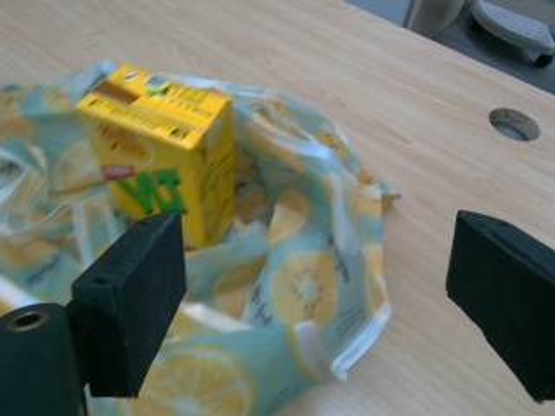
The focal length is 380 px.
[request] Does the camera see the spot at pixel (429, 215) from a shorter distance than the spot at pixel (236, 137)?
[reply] No
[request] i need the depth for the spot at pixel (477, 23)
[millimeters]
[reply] 1738
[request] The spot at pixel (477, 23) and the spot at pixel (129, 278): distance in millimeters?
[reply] 2120
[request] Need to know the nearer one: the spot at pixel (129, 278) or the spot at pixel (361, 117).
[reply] spot at pixel (129, 278)
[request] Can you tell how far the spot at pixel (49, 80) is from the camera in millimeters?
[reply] 356
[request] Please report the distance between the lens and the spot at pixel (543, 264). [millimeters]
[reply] 70
